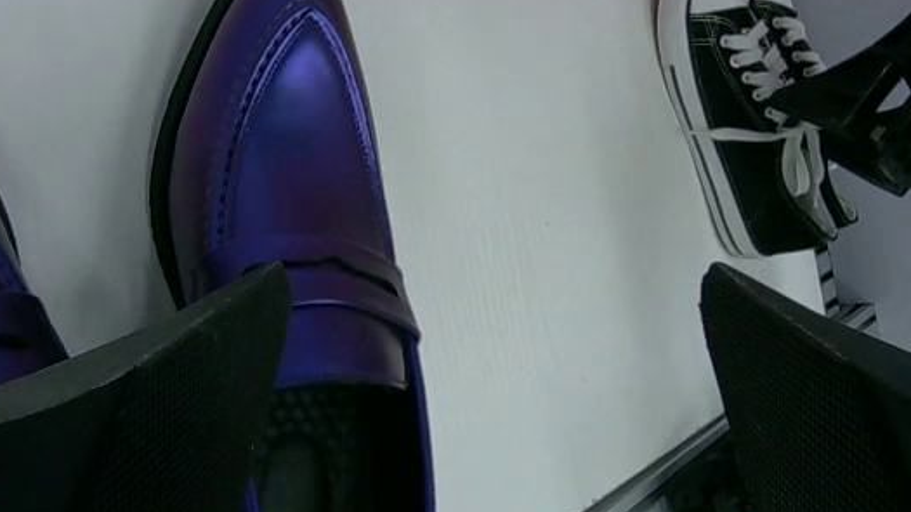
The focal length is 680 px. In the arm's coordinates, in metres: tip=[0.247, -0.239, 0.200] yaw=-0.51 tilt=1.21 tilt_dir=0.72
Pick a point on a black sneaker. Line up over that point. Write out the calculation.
Black sneaker: at (760, 169)
Going straight down, the gripper lands at: (206, 315)
Error right in the picture: about 0.392 m
Error up in the picture: about 0.121 m
Picture right, in the arm's axes = (cos(yaw), sin(yaw)) = (cos(-0.51), sin(-0.51)) = (0.873, -0.488)
Picture up, in the arm's axes = (-sin(yaw), cos(yaw)) = (0.488, 0.873)
Move = error right * picture right + error up * picture up = 0.392 * (0.873, -0.488) + 0.121 * (0.488, 0.873) = (0.401, -0.086) m
New position = tip + move = (0.247, -0.239) + (0.401, -0.086) = (0.648, -0.325) m
Length of the move = sqrt(0.401^2 + (-0.086)^2) = 0.410 m
Lined up already (within 0.02 m)? 0.410 >= 0.02, so no
